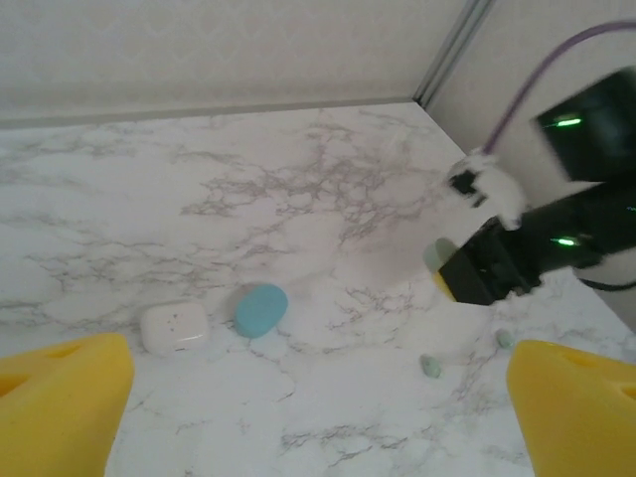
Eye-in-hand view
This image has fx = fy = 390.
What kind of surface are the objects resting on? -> They are on a white surface with a grey marble pattern.
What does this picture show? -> Yellow gripper fingers frame a white marble-patterned surface with a few small white, blue and green objects, while a blurry black and white device with green lights sits at the right.
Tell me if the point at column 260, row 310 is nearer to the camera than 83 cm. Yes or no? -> Yes
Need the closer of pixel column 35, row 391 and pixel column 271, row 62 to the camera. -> Pixel column 35, row 391
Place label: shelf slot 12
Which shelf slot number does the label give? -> Slot 12
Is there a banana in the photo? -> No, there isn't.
